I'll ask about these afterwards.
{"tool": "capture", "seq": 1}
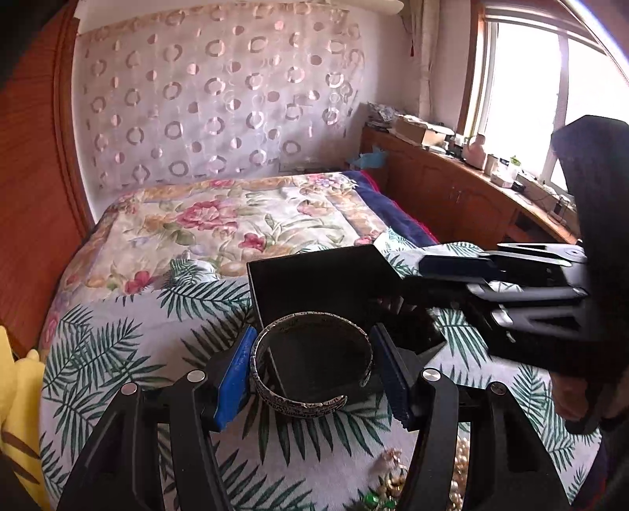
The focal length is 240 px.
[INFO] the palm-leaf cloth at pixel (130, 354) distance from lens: 6.8in
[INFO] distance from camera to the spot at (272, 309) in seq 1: 8.8in
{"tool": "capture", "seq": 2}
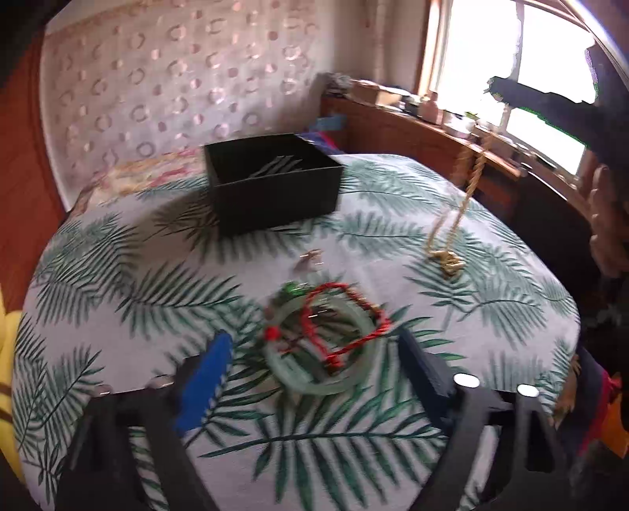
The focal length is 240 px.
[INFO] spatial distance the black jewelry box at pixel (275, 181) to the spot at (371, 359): 6.3in
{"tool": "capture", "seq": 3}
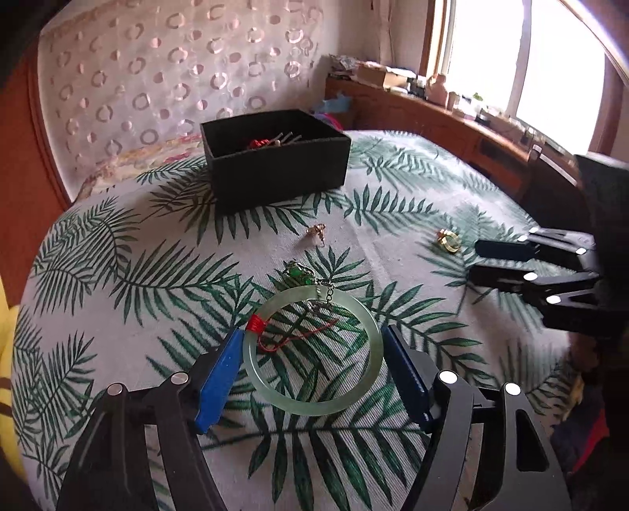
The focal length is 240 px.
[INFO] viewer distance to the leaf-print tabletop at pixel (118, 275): 5.9in
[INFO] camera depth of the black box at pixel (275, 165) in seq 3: 7.3in
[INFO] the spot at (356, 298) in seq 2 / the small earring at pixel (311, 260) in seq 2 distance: 2.1in
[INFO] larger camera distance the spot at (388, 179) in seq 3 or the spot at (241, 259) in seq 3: the spot at (388, 179) in seq 3
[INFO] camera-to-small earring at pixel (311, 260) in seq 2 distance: 8.1in
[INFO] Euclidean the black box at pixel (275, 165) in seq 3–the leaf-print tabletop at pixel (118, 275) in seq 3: 6.4in
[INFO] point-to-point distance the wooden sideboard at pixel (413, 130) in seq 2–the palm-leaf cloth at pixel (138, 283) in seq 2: 61.9in
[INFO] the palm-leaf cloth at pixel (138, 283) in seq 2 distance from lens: 6.6in
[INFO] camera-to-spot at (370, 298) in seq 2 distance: 7.2in
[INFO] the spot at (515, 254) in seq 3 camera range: 5.9in
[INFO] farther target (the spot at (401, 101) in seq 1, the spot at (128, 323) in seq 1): the spot at (401, 101) in seq 1
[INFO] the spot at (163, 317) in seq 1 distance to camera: 8.4in
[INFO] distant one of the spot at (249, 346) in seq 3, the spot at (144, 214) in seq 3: the spot at (144, 214) in seq 3
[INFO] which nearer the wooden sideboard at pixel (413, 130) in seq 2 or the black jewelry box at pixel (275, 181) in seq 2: the black jewelry box
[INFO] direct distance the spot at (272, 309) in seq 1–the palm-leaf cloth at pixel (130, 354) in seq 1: 6.1in
